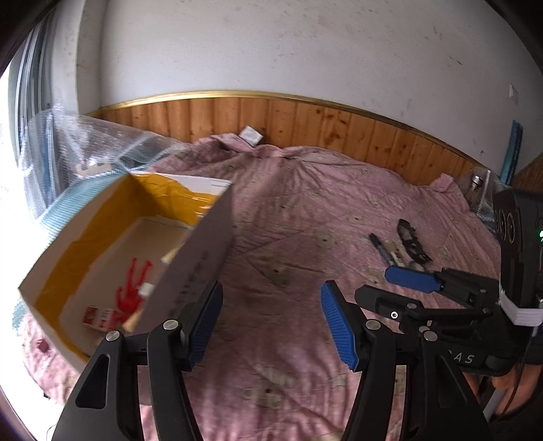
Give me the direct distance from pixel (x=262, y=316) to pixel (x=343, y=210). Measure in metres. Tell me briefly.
The actual distance between pixel (x=262, y=316) and pixel (x=343, y=210) is close to 0.336 meters.

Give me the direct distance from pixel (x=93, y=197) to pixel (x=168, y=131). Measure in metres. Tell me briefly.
The actual distance between pixel (x=93, y=197) and pixel (x=168, y=131) is close to 0.524 meters.

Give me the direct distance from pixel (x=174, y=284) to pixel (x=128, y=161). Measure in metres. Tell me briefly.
The actual distance between pixel (x=174, y=284) and pixel (x=128, y=161) is close to 0.620 meters.

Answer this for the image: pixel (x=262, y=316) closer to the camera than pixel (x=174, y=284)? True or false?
False.

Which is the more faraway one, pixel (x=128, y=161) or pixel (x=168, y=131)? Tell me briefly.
As for pixel (x=128, y=161) and pixel (x=168, y=131), the farther away is pixel (x=168, y=131).

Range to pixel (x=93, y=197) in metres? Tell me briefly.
The range from the camera to pixel (x=93, y=197) is 0.249 meters.

